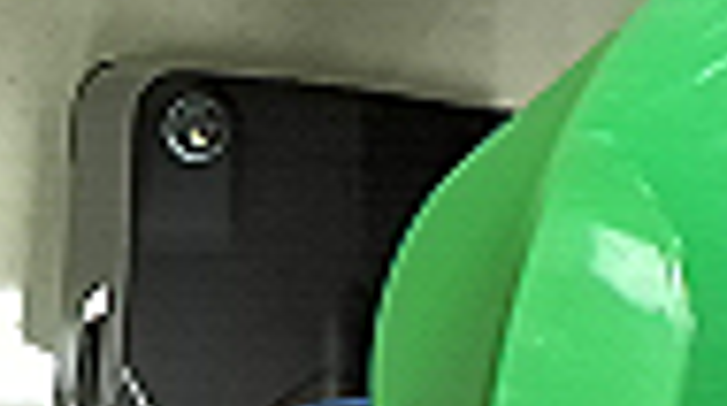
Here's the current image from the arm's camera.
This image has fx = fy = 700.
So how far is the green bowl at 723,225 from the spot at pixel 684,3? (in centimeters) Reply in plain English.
6.6 cm or so.
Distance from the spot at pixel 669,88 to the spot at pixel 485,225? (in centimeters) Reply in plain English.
Roughly 6.9 cm.
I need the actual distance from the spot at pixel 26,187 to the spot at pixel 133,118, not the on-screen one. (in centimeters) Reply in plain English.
About 30.5 cm.
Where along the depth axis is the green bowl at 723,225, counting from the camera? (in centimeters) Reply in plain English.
The depth is 20.0 cm.
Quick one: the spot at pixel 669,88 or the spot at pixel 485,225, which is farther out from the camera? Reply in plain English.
The spot at pixel 669,88 sits farther back.
